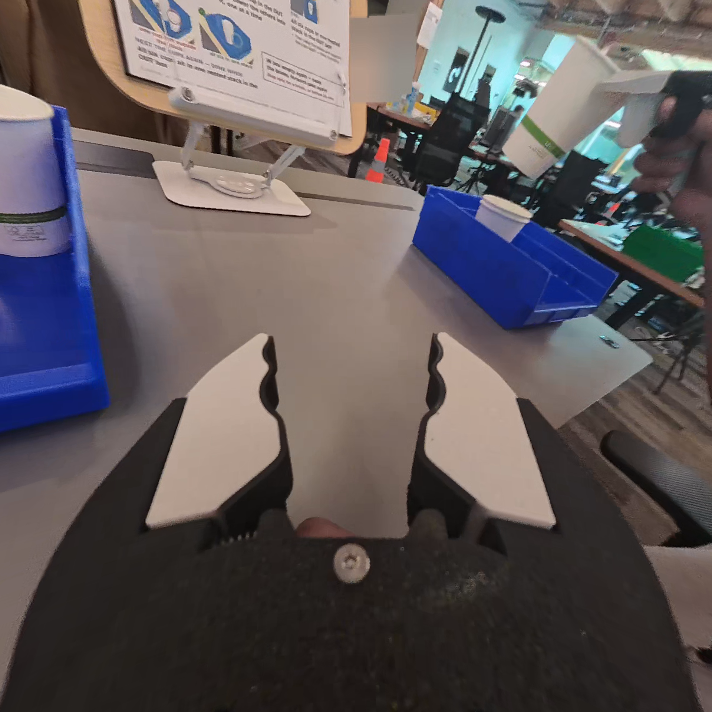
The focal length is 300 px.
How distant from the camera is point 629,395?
75.75 inches

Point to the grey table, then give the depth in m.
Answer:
[346,277], 0.421 m

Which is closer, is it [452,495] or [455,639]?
[455,639]

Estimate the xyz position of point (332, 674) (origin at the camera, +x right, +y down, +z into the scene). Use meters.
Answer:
(-0.003, 0.041, 0.038)

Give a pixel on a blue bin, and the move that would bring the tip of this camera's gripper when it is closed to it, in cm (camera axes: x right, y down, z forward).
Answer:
[46,327], offset (-23.2, -1.2, 8.2)

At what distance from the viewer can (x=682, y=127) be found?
28.4cm

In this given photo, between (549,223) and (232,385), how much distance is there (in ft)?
10.057

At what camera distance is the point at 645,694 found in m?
0.040

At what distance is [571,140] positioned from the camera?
347mm

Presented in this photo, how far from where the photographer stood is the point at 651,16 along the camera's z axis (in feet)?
15.640

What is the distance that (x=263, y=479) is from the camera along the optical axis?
0.067 metres

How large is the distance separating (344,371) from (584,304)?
471 mm

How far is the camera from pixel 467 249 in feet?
1.573

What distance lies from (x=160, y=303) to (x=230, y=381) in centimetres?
24.2

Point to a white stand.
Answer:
(231, 188)

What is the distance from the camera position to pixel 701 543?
1.161 ft

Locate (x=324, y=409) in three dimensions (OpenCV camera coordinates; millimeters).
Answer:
(-26, 45, 252)

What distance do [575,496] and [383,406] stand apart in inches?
8.35

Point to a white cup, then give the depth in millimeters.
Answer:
[27,173], 233 millimeters

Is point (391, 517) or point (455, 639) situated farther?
point (391, 517)

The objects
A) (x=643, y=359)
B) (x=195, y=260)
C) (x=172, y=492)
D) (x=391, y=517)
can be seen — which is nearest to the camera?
(x=172, y=492)
